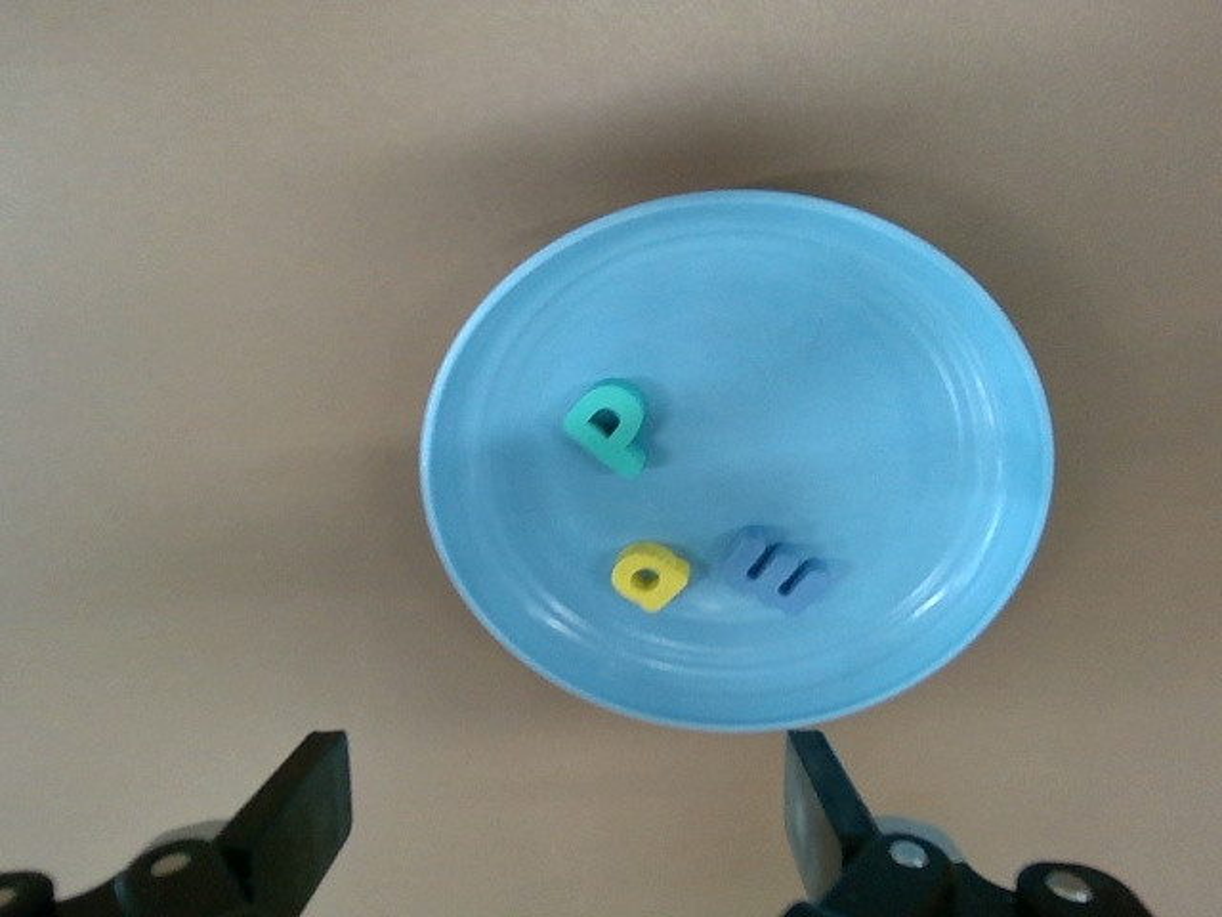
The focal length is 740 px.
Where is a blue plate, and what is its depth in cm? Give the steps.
Pixel: (955, 344)
Endpoints: (421, 461), (1054, 461)
Apparent size = 1054 - 421 = 633 px
Physical size: about 19.3 cm
Depth = focal length * physical size / apparent size = 740 * 19.3 / 633 = 22.6 cm
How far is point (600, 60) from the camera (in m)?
0.20
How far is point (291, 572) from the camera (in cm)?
30.3
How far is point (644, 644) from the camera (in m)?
0.28
